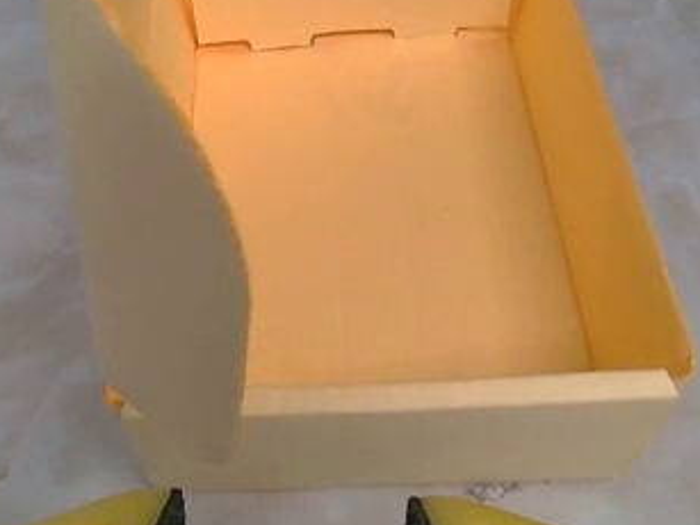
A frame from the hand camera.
What's the length of the vector from point (281, 92) to point (486, 265)? Use millimeters.
84 millimetres.
Which is closer to the camera if you compare point (281, 92) and point (486, 265)?
Point (486, 265).
how far apart point (603, 510) and point (44, 464)
Use millimeters.
121 millimetres.
From where this photo was taken, how far away is point (673, 311)? Use millimeters.
176 millimetres.
I want to know how far point (603, 510) is from the camera. Use millimeters.
195 millimetres.
